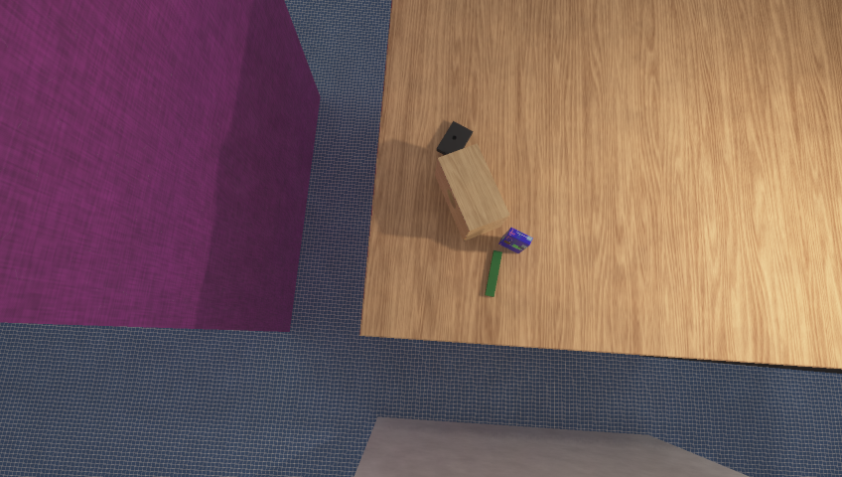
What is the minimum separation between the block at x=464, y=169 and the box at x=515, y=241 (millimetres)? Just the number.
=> 17
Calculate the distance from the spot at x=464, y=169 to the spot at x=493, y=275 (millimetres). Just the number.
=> 180
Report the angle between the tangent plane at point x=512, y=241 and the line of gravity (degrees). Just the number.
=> 1
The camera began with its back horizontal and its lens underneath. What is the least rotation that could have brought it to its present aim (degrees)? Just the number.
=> 13
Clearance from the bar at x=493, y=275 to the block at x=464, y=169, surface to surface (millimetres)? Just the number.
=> 33
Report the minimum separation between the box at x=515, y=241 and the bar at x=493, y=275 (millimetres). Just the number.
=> 11
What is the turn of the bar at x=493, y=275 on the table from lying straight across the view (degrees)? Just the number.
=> 77
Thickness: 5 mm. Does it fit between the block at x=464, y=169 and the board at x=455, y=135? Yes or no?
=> Yes
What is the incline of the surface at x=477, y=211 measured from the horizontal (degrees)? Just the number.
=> 0
